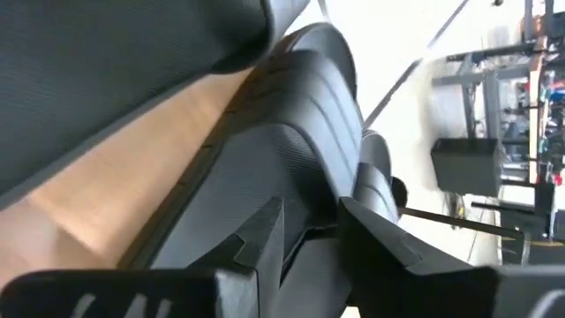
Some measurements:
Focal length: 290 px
What direction, left or right, puts the gripper in line with the shelf board at 132,151?
=> Left
Is the ridged strap at 308,84 inside 46 millimeters of the manipulator's finger tips? (Y/N)
=> N
Where along the depth axis is the shelf board at 132,151, counting from the camera?
=> 139 millimeters
